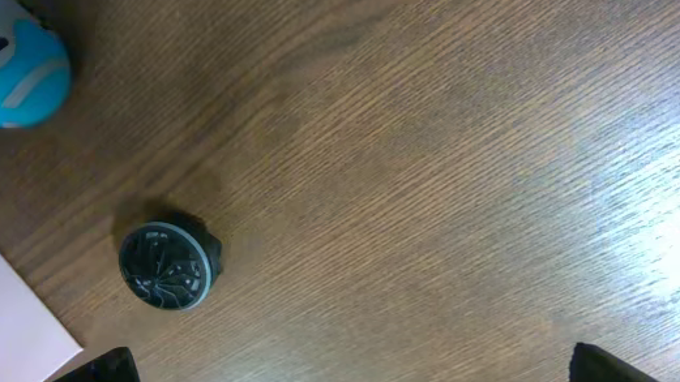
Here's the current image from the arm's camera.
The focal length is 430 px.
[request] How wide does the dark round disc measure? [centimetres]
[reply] 5.1 centimetres
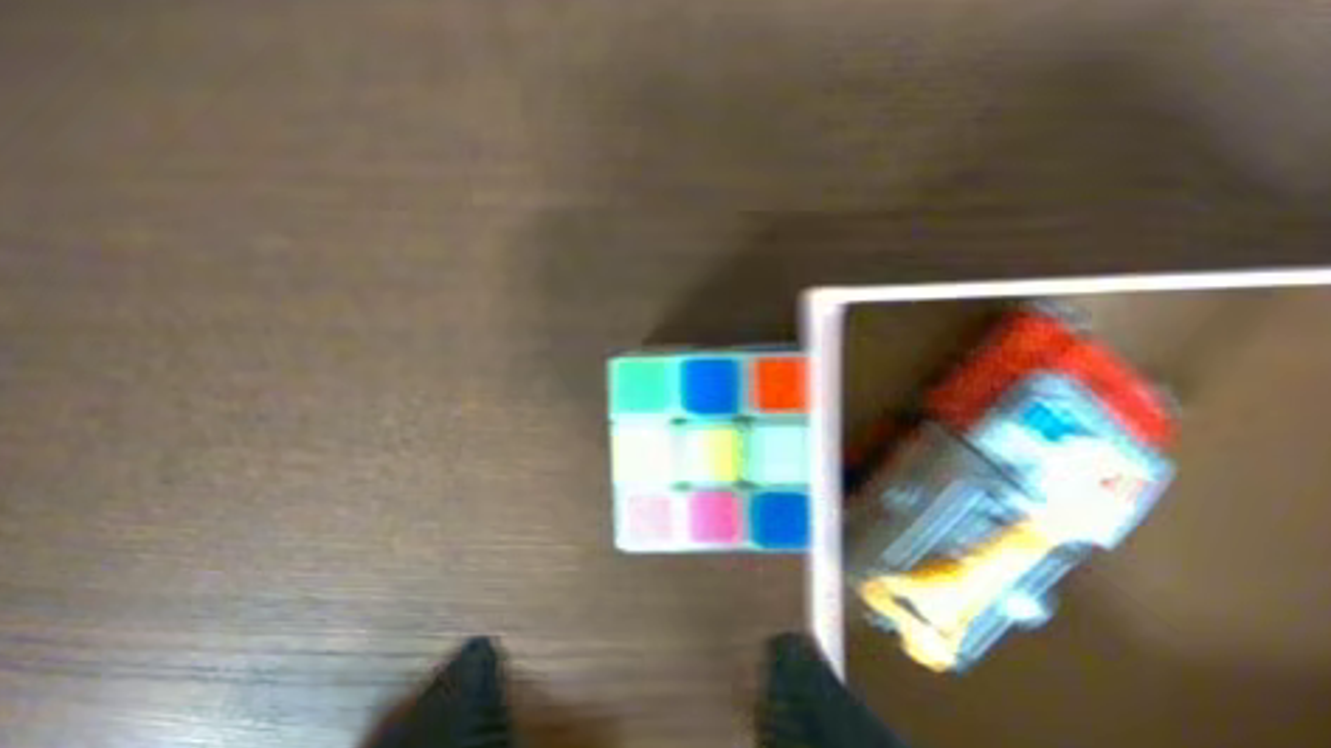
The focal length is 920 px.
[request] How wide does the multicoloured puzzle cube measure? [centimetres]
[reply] 5.4 centimetres
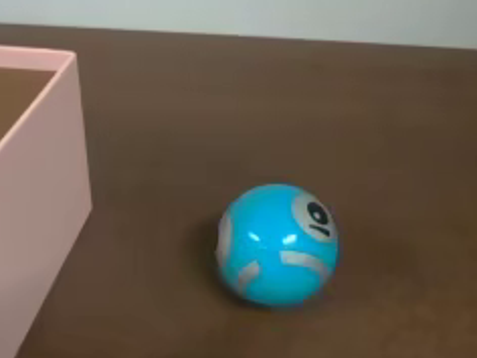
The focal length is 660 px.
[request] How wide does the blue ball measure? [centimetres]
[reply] 5.6 centimetres
